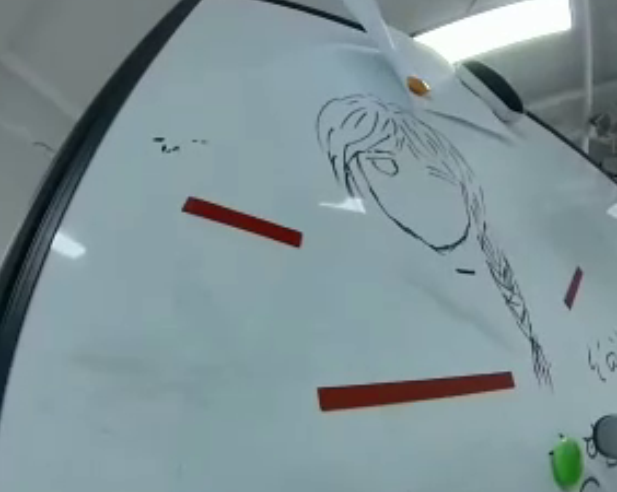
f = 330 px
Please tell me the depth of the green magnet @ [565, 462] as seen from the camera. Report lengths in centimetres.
13.8cm.

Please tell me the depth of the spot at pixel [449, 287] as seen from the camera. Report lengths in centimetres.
19.6cm.

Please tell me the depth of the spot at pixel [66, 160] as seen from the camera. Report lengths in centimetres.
16.6cm.

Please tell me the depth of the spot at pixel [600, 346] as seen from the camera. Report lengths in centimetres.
22.9cm.

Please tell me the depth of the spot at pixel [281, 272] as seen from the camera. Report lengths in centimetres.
16.3cm.

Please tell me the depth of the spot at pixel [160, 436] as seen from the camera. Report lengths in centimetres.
10.1cm.

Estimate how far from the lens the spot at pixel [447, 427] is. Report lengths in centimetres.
13.7cm.

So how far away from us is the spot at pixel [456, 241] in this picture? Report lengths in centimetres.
22.7cm.

